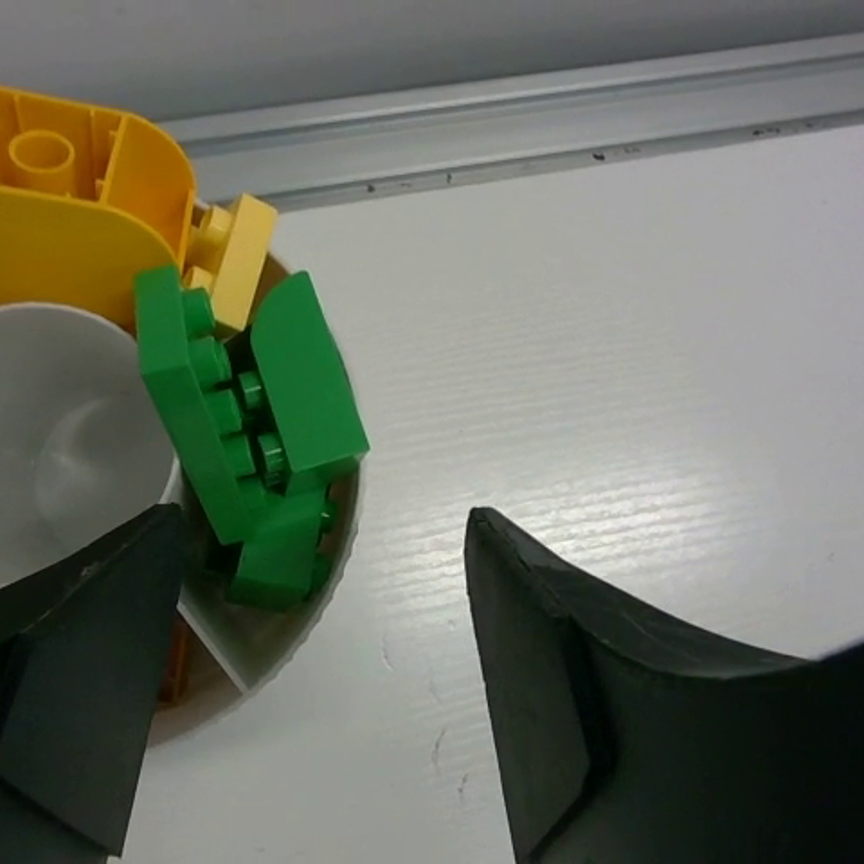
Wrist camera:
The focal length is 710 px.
### Does the white cone at (20, 450) miss out on being the less distant of it and the rail at (524, 121) from the lens?
A. yes
B. no
B.

### Suppose the rail at (524, 121) gets towed away from the white cone at (20, 450). Which side of the rail at (524, 121) is at the front, left or right?
A. left
B. right
B.

### Suppose the picture is drawn on a screen starting at its bottom row. Which shows up first, the white cone at (20, 450) or the rail at (524, 121)?
A. the white cone
B. the rail
A.

### If depth is the z coordinate along the optical axis, pointing away from the lens, is the depth of the white cone at (20, 450) lower than that of the rail at (524, 121)?
A. yes
B. no
A.

### If a robot correctly reported which side of the large yellow lego at (38, 189) the rail at (524, 121) is on, what did it report, right or left?
A. left
B. right
B.

### After flipping this image so top swaps with bottom, is the large yellow lego at (38, 189) on the right or left?
A. left
B. right
A.

